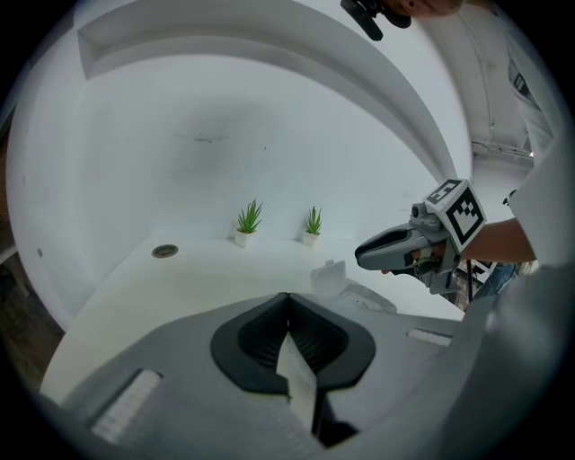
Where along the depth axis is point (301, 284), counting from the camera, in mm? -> The depth is 278 mm.
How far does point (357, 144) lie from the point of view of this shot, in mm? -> Roughly 450 mm from the viewpoint.
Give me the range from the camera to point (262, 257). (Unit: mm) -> Looks like 348 mm.
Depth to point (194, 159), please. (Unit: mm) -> Depth: 303 mm.
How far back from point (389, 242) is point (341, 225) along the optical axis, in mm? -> Point (341, 225) is farther by 346 mm.
